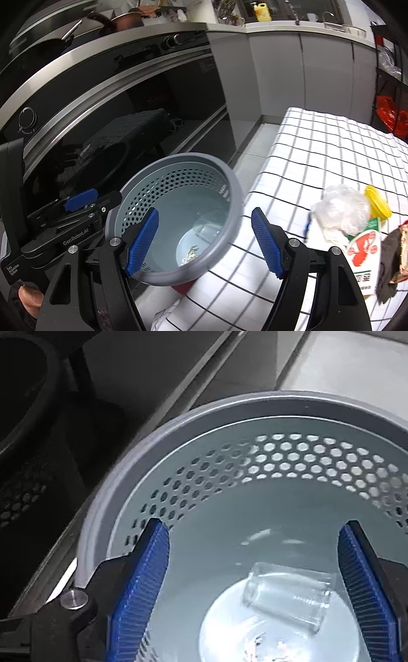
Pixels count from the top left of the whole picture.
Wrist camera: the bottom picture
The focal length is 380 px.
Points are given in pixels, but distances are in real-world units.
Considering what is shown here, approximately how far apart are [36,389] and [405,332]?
1198 mm

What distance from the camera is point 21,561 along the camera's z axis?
0.275m

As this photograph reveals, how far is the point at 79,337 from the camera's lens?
0.256 metres

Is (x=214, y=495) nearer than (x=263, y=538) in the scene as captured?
Yes

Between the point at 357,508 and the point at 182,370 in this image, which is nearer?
the point at 357,508

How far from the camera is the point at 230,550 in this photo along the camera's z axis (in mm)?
379

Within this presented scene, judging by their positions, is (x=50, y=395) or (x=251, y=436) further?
(x=251, y=436)

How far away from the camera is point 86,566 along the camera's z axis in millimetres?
214

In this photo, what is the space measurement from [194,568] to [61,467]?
0.156 m

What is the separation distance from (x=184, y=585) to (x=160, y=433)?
158mm

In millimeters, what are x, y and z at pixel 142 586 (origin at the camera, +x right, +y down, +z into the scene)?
(-16, 24, 98)

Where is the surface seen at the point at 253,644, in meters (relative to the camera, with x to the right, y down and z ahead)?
(0.048, 0.158, 0.378)

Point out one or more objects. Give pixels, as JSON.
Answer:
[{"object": "clear plastic cup", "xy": [288, 596]}]

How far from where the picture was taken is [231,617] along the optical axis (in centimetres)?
38.5

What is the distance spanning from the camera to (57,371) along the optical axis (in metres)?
0.251

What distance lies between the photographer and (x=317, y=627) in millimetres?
377

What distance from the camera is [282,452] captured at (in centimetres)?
32.2

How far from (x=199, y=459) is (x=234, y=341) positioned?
308mm
